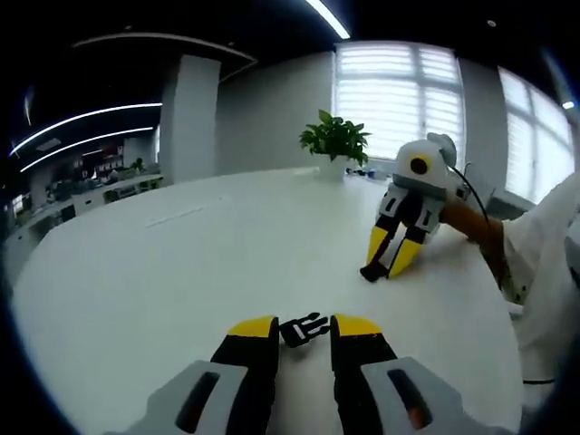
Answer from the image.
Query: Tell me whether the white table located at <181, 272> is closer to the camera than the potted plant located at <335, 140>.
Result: yes
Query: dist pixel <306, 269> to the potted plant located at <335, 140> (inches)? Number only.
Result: 33.1
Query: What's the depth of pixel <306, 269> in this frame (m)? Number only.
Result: 0.202
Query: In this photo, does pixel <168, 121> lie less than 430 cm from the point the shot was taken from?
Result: yes
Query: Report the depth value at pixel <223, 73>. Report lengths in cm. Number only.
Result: 252.8
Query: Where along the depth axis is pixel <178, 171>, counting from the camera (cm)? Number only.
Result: 241.1
